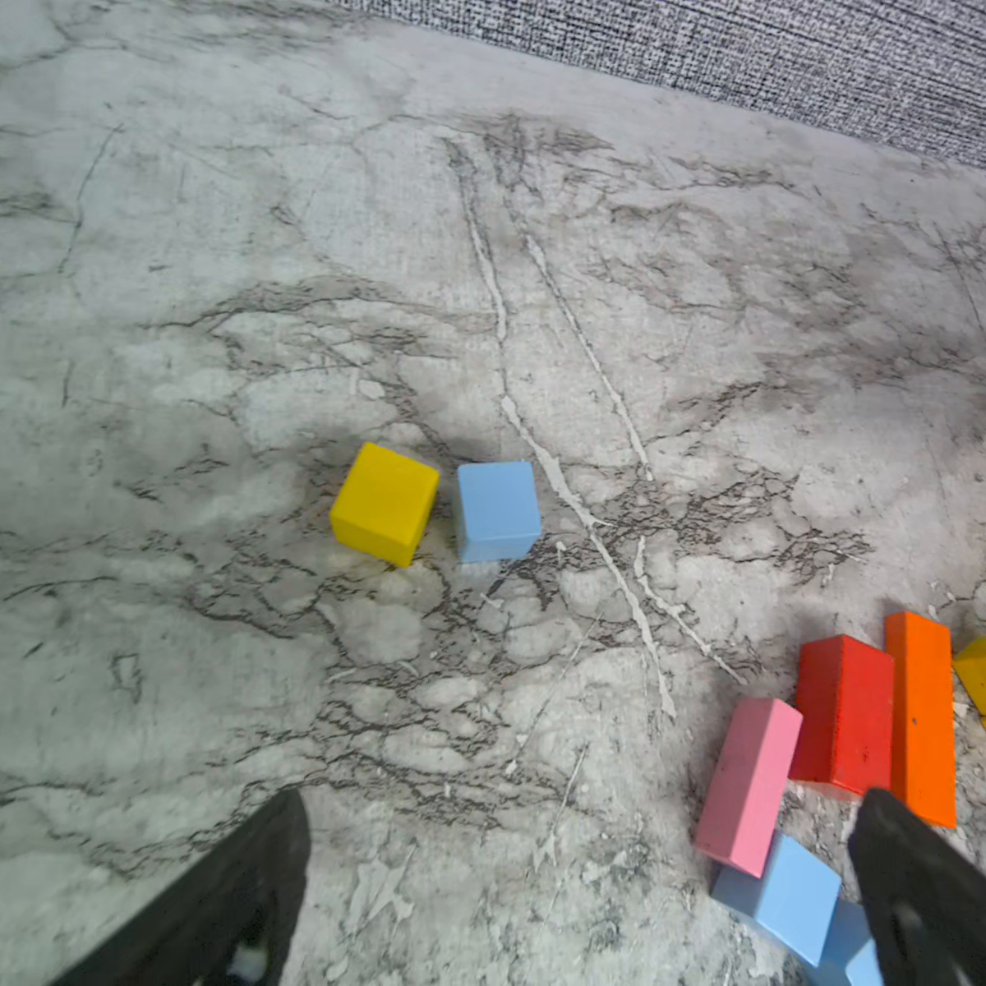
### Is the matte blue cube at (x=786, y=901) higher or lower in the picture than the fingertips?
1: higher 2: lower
2

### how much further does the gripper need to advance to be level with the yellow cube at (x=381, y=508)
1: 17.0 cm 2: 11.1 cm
2

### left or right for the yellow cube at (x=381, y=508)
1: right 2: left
2

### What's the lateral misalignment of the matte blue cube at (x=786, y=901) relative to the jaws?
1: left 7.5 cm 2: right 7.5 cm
2

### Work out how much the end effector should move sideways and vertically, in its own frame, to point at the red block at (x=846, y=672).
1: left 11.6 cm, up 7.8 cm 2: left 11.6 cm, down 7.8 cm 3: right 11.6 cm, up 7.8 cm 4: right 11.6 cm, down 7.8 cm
4

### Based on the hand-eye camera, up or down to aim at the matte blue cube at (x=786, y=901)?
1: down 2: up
1

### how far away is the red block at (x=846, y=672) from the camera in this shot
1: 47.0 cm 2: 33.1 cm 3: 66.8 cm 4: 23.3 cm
4

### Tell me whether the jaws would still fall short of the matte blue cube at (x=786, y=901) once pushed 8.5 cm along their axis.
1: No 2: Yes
1

